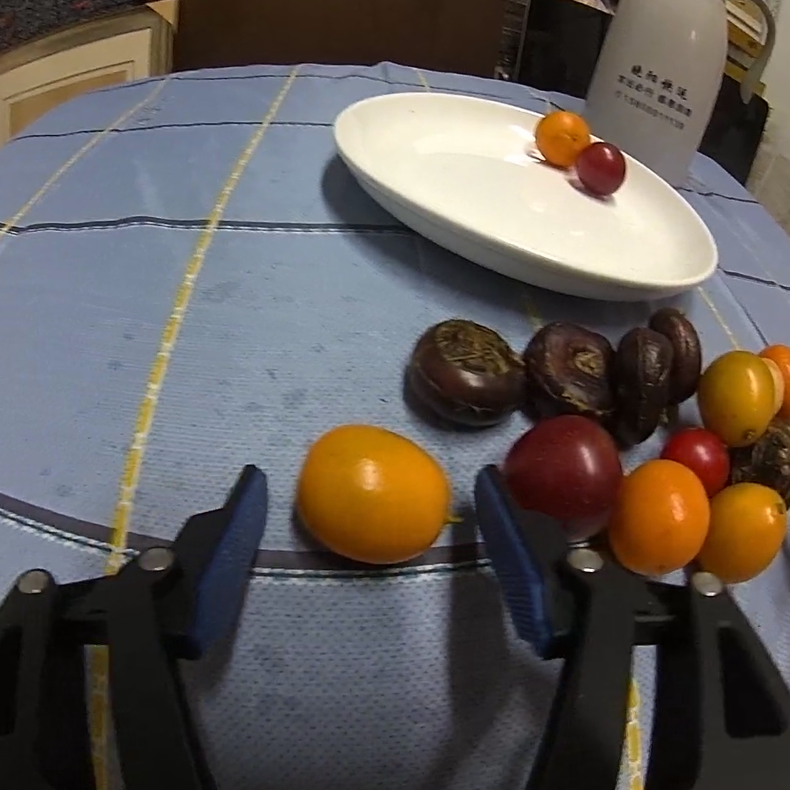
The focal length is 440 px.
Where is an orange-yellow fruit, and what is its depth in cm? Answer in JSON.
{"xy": [373, 494], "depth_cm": 10.0}
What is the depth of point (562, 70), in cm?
188.1
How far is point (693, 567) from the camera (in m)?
0.12
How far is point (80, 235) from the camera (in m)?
0.20
